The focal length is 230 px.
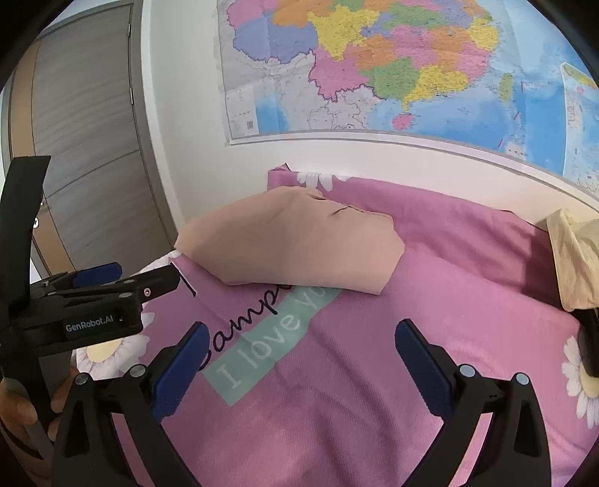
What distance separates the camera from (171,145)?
2.752ft

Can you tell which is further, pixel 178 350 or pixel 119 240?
pixel 119 240

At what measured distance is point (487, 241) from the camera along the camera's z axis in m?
0.275

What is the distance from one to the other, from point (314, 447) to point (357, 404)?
0.051 metres

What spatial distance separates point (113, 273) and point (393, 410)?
0.938 ft

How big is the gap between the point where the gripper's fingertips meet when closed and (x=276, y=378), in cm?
9.9

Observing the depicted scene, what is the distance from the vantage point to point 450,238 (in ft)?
1.042

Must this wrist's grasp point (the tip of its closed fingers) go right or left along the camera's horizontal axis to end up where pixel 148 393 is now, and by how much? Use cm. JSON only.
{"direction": "left", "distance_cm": 5.4}

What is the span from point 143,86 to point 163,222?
0.729 metres

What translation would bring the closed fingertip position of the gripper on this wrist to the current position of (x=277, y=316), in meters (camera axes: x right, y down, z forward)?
(-0.028, 0.028, 0.130)

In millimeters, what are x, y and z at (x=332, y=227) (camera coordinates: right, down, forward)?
(38, -38, 284)

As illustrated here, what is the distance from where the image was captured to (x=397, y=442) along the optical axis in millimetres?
126

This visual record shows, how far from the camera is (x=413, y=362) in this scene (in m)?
0.088

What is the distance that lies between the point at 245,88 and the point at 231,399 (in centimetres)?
61.8

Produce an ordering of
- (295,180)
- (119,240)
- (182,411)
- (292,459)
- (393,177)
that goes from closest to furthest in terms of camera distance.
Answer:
(292,459), (182,411), (393,177), (295,180), (119,240)

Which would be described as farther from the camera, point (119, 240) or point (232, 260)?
point (119, 240)

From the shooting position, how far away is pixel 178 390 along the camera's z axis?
0.236 feet

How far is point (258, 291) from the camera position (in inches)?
11.53

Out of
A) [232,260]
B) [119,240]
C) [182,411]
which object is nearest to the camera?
[182,411]

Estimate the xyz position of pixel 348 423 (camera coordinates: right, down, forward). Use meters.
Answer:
(0.037, 0.129, 0.149)

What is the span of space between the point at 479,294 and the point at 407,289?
104 millimetres

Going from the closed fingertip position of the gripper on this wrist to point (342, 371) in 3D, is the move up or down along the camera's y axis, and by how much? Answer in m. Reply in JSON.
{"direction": "down", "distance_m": 0.065}

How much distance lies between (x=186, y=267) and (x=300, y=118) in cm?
35.5

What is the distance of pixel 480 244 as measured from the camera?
284mm

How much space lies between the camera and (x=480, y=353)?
17.5cm

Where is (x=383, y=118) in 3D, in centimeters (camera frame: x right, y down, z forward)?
(13.4, -22.9, 31.9)
